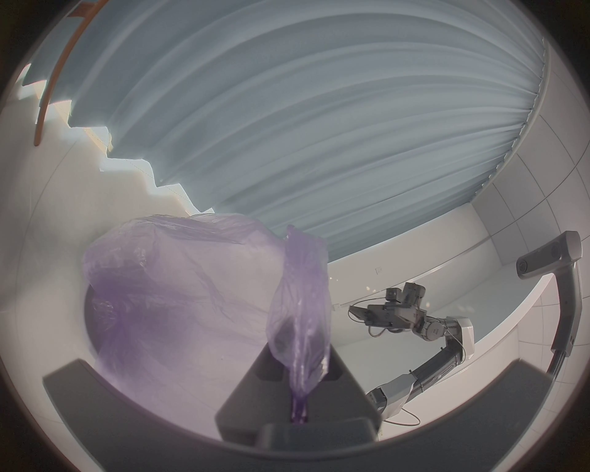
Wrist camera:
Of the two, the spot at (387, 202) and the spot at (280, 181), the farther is the spot at (387, 202).
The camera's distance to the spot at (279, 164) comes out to 58.2 cm.
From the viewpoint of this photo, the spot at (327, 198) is 89.9 cm away.
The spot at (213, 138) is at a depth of 41.0 cm.
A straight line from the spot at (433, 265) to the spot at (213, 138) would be 240.9 cm long.
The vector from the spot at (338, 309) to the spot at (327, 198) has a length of 157.7 cm.
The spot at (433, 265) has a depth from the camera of 158.8 cm.
